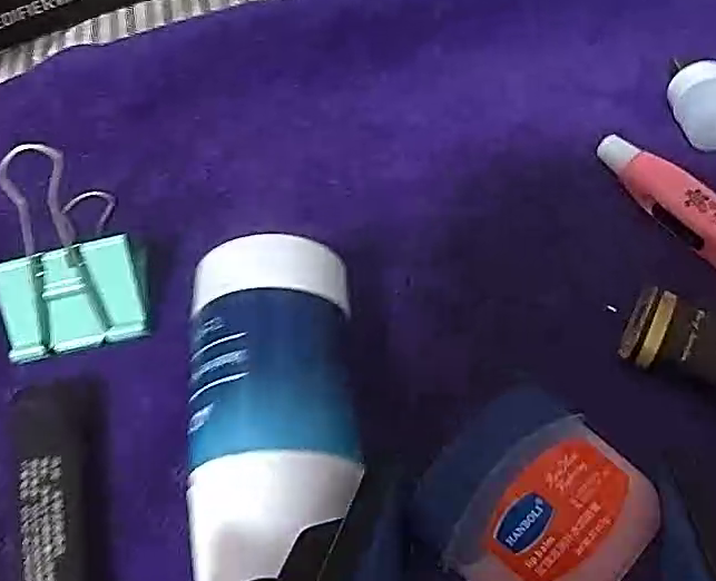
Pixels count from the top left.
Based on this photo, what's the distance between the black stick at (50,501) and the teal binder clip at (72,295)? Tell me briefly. approx 2.1 in
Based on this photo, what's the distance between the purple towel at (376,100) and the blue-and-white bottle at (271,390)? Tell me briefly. approx 4.6 in
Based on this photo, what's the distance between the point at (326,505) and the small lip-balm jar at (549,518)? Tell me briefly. approx 1.6 in
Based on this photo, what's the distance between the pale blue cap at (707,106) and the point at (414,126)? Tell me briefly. approx 3.7 in
